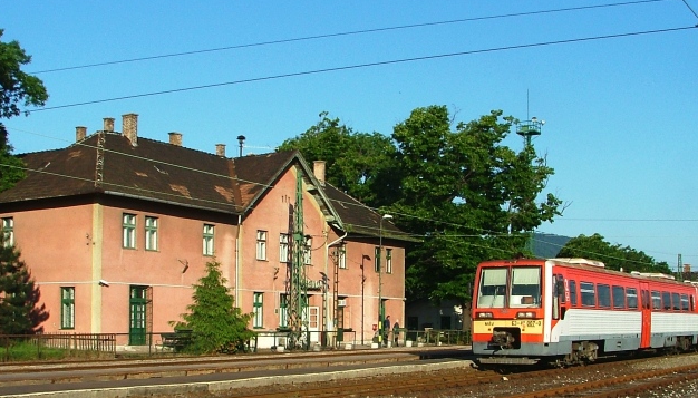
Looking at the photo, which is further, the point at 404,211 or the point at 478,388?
the point at 404,211

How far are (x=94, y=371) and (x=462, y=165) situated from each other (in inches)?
1293

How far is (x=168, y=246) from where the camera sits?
39.4 metres

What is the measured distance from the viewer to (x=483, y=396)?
59.7 ft

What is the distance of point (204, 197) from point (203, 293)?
7.45m

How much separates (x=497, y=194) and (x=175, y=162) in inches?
797

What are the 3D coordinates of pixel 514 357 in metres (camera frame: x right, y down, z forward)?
(4.46, 4.27, 24.80)

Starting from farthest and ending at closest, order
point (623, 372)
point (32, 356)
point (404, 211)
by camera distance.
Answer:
point (404, 211), point (32, 356), point (623, 372)

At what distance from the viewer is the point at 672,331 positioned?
113ft

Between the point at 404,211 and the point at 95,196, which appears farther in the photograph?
the point at 404,211

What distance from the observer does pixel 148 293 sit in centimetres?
3829

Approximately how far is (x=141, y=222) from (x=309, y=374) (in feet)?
59.4

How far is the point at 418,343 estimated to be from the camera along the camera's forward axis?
4898cm

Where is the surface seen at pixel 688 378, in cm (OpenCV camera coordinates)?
(850, 449, 2289)

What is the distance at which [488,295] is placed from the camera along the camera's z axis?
25.2 metres

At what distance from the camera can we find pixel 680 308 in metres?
35.5

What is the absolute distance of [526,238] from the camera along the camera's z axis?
54676mm

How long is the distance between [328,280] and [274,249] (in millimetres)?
4450

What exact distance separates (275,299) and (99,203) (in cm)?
1155

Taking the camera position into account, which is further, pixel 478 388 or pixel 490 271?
pixel 490 271

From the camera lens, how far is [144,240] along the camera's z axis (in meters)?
38.3

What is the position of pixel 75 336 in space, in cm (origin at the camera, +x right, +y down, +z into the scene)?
(-987, 495, 3370)

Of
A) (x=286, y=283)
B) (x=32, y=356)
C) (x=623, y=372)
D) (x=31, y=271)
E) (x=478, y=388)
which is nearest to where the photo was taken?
(x=478, y=388)
